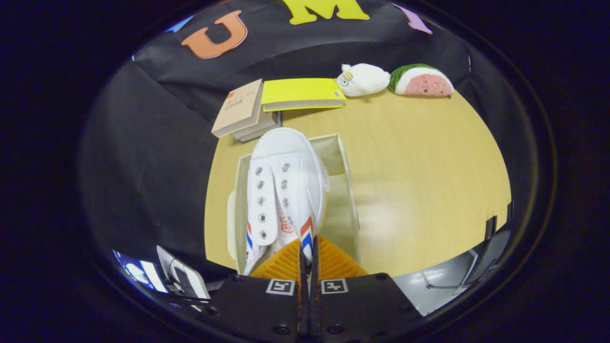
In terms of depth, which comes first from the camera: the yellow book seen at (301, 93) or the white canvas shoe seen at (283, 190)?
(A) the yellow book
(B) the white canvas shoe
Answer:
B
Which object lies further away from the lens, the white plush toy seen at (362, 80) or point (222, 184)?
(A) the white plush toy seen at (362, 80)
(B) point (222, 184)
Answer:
B
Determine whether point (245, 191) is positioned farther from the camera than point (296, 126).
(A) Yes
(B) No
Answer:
B
